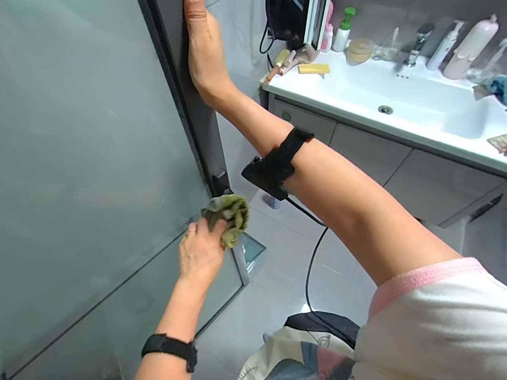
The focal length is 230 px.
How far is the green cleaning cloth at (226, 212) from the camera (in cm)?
42.9
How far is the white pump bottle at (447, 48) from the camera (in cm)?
94.8
